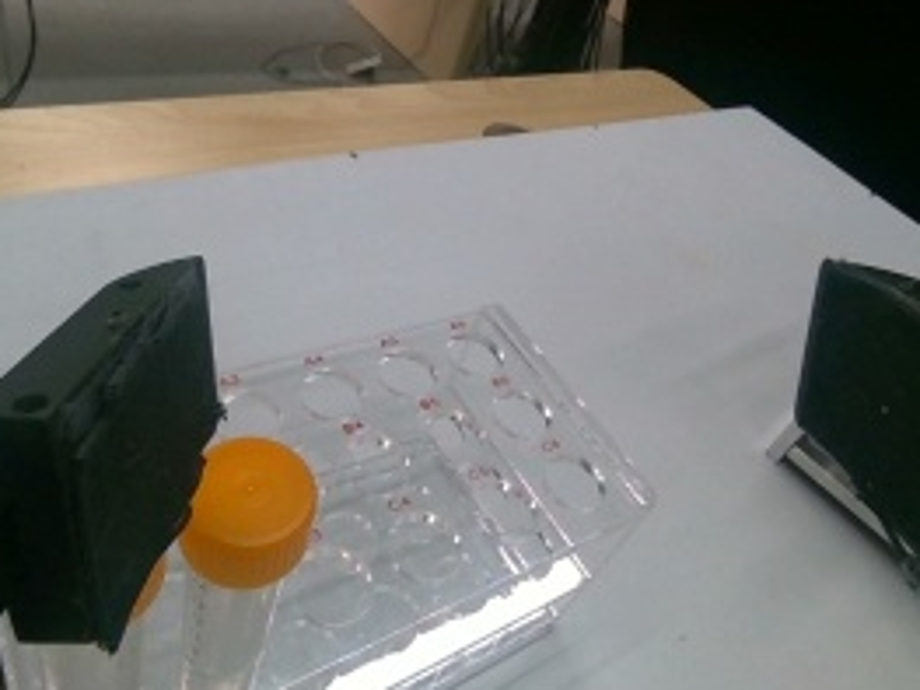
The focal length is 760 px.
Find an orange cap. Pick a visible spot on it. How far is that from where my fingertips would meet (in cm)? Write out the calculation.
Where the fingertips would meet: pixel (497, 304), depth ≈ 11.2 cm
Orange cap: pixel (246, 530), depth ≈ 11.2 cm
Ahead = object depth − fingertip depth = 11.2 − 11.2 = 0.0 cm
Right of the fingertips ≈ -3.7 cm
Down from the fingertips ≈ 3.3 cm
Straight-line distance = √(ahead² + right² + down²) = √(0.0² + (-3.7)² + 3.3²) = 5.0 cm
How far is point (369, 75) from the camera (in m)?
2.017
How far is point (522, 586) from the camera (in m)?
0.179
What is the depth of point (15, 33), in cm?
162.9
